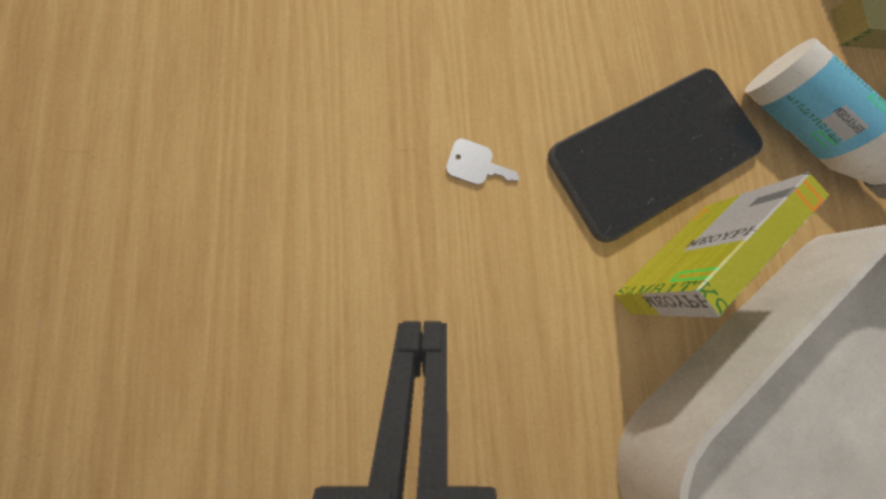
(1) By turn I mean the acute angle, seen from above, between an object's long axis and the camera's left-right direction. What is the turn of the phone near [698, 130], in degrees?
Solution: 30
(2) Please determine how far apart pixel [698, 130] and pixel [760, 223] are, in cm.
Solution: 10.4
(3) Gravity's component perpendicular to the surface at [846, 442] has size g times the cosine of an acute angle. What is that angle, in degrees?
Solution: 0
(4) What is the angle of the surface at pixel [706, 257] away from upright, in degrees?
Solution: 0
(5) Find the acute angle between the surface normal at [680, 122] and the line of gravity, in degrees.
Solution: 0
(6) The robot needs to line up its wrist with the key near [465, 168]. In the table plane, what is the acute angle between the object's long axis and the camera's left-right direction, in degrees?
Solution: 18
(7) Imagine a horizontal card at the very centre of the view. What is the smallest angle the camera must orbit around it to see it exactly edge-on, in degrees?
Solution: 78
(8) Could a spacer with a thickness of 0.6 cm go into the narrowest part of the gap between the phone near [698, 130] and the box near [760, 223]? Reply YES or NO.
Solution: YES
